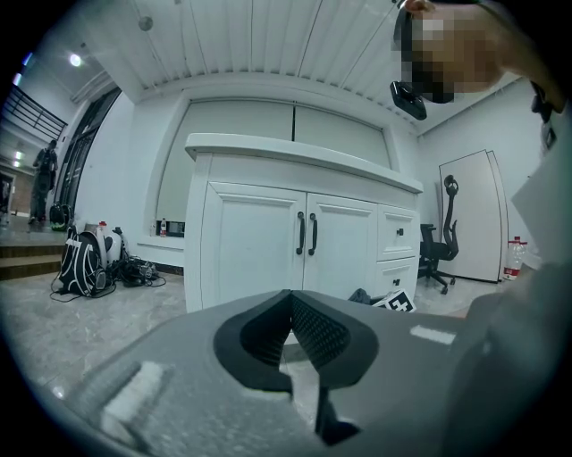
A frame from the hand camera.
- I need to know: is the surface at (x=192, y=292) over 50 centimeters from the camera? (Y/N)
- N
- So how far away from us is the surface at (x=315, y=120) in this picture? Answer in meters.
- 1.687 meters
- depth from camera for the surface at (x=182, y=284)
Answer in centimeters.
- 97.2 centimeters
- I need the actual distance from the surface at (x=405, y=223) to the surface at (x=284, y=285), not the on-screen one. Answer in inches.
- 22.7 inches
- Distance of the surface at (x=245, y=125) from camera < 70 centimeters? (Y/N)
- N
